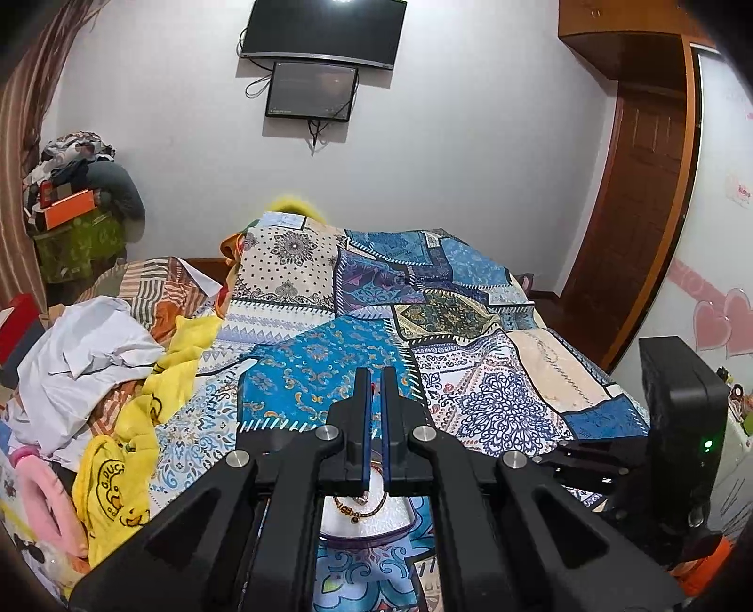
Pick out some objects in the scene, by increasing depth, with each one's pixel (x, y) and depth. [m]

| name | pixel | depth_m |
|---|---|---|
| patchwork bedspread | [313, 303] | 0.585 |
| small black monitor | [299, 90] | 1.014 |

